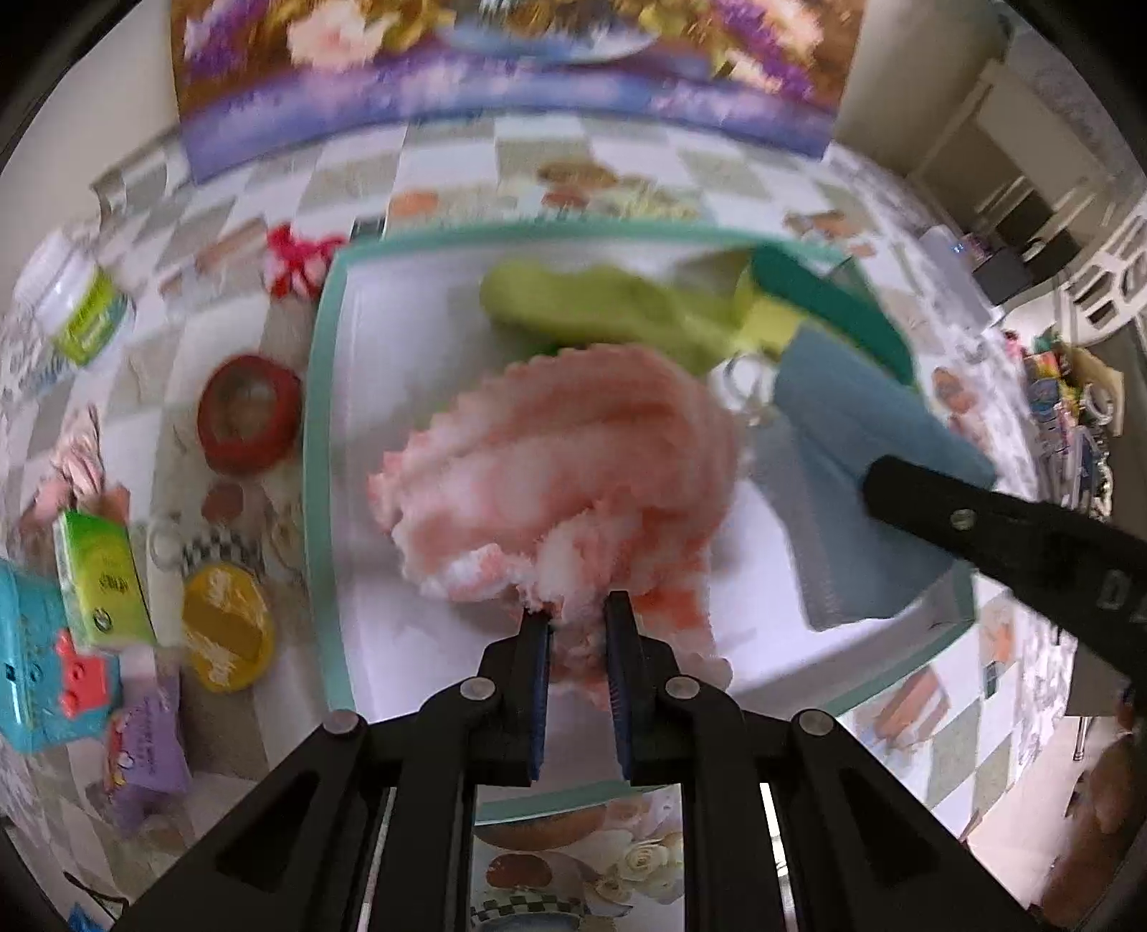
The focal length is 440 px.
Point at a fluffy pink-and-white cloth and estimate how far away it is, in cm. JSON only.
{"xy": [565, 459], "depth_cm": 12.1}
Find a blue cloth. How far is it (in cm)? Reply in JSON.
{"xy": [860, 429], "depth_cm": 11.3}
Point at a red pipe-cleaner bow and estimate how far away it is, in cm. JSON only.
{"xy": [294, 259], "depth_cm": 16.5}
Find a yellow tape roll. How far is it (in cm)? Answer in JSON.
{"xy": [226, 624], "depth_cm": 12.5}
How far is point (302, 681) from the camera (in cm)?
13.9
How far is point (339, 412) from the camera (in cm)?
16.3
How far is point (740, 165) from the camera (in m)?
0.26
